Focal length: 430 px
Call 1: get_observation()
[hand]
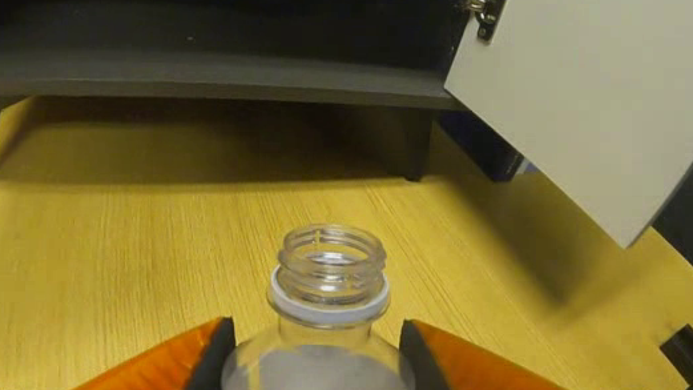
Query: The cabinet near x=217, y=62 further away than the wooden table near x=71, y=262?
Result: yes
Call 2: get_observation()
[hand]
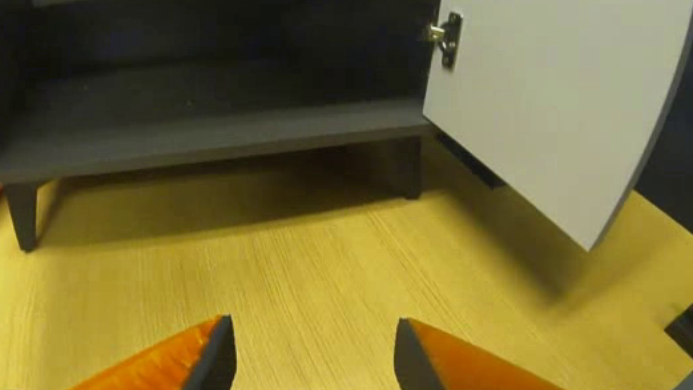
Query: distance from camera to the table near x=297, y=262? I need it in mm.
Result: around 374 mm
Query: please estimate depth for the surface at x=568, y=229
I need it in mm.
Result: around 265 mm
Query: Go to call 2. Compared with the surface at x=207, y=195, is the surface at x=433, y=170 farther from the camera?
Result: yes
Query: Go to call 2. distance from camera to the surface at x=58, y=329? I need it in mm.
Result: around 280 mm
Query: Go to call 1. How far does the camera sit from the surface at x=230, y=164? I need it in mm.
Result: around 372 mm
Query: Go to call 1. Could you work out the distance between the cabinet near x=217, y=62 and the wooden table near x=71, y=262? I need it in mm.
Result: around 200 mm
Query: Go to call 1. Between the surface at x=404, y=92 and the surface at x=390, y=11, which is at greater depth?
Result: the surface at x=390, y=11
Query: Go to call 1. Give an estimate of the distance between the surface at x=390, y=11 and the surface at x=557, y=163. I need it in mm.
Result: around 313 mm
